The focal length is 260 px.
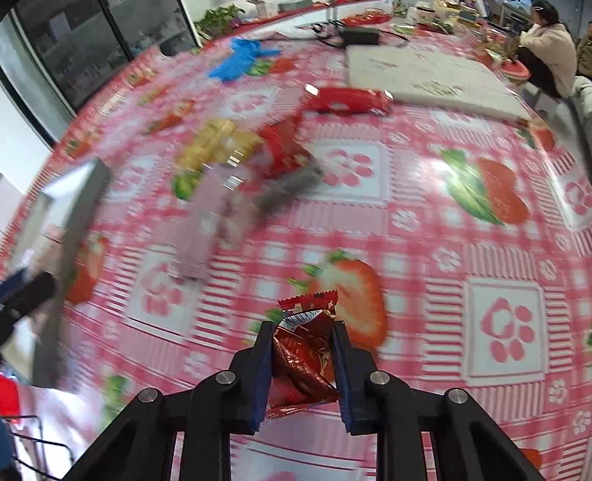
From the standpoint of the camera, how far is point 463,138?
20.5cm

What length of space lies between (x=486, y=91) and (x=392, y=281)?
30.7 centimetres

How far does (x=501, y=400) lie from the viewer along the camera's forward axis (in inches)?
3.83

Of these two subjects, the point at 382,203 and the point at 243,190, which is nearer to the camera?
the point at 382,203

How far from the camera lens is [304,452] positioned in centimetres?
10.9

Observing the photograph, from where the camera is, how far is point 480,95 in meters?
0.227

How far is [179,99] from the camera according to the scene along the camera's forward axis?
34.8 centimetres

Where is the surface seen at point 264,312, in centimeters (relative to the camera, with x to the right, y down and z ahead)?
(-2.0, 4.5, 15.7)

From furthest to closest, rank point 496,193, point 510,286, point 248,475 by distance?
point 496,193, point 510,286, point 248,475

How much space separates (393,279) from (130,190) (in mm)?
282

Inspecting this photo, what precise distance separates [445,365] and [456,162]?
0.168 metres

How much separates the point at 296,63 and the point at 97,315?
1.363ft

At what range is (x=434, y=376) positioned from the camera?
0.118m

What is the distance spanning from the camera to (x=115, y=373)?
149mm

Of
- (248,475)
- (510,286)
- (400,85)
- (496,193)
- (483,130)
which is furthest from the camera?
(400,85)

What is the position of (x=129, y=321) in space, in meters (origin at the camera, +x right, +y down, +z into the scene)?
(-0.136, 0.062, 0.170)

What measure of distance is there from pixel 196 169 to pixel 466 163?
0.248 metres

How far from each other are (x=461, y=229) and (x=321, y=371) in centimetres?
13.9

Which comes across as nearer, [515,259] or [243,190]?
[515,259]

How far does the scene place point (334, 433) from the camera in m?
0.113

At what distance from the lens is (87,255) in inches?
8.55

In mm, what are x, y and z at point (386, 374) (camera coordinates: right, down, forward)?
(29, 43, 72)

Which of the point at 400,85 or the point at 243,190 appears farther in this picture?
the point at 400,85
